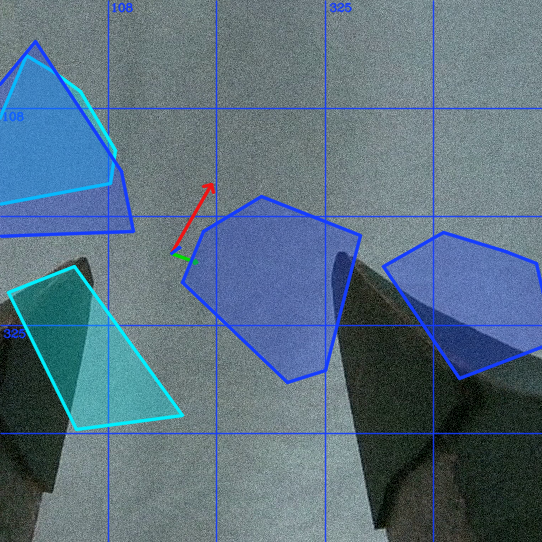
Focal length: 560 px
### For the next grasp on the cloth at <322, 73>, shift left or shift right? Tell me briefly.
I'd say right.

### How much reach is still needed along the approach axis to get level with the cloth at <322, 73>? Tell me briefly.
About 17.2 centimetres, forward only.

